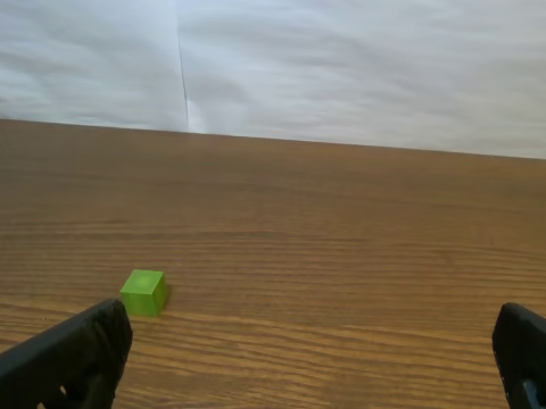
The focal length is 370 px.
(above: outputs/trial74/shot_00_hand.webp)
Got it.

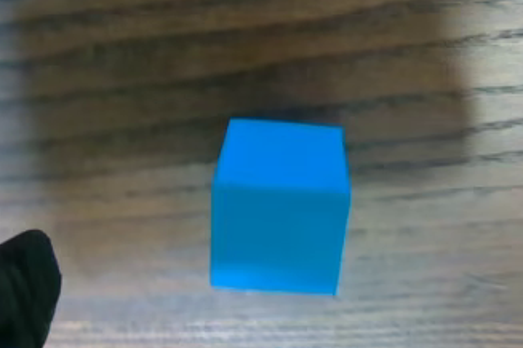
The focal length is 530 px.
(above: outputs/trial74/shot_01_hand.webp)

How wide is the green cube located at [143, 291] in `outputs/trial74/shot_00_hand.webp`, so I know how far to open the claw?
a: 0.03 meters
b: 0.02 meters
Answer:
a
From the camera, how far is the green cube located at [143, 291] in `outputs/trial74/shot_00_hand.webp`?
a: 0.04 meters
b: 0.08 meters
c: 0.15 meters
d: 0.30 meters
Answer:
d
